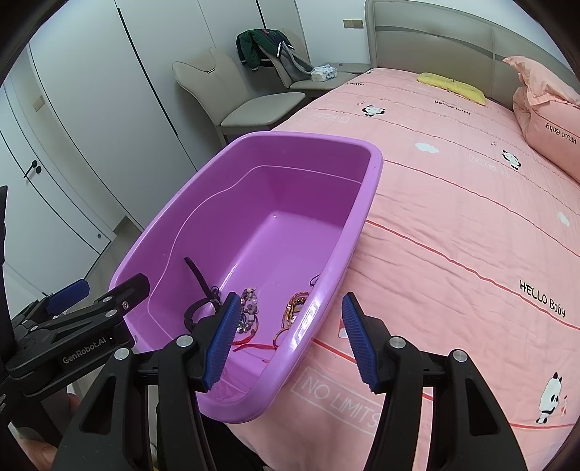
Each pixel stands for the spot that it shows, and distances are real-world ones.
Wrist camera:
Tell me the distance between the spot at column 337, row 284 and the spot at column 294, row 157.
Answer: approximately 25.6 centimetres
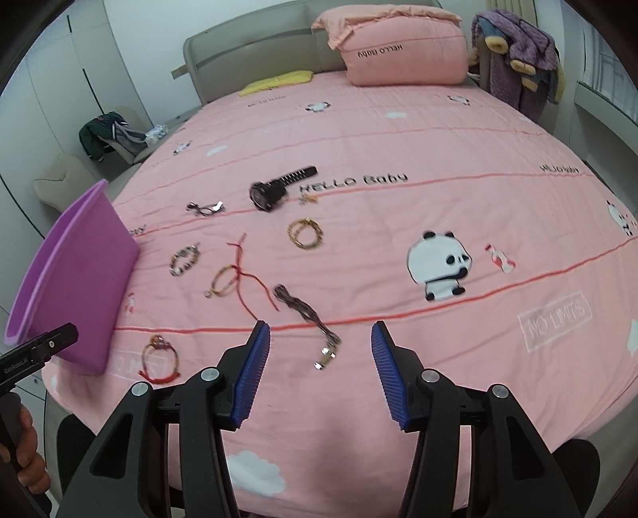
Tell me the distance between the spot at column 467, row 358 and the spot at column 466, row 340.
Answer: approximately 2.0 centimetres
